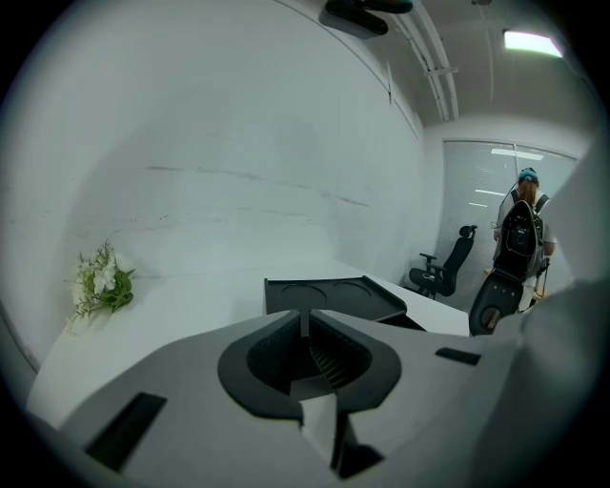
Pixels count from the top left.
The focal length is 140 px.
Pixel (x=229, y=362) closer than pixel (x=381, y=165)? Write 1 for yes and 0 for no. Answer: 1
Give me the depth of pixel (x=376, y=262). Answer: It's 1036 millimeters away.
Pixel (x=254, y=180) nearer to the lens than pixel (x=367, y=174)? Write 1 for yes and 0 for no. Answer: 1
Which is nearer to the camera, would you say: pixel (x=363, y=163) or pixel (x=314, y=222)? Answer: That would be pixel (x=314, y=222).
